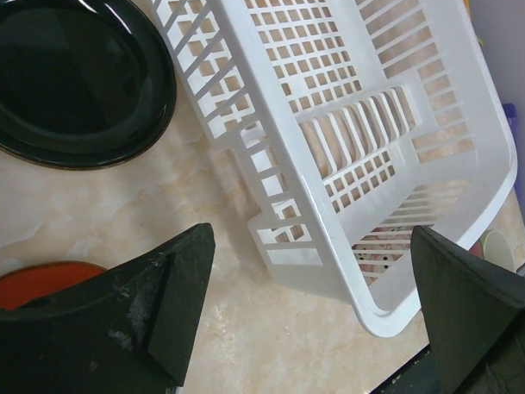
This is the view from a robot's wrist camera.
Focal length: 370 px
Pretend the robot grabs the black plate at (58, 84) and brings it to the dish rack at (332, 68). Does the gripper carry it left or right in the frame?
right
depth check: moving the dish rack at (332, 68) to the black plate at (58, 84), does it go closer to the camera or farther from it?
closer
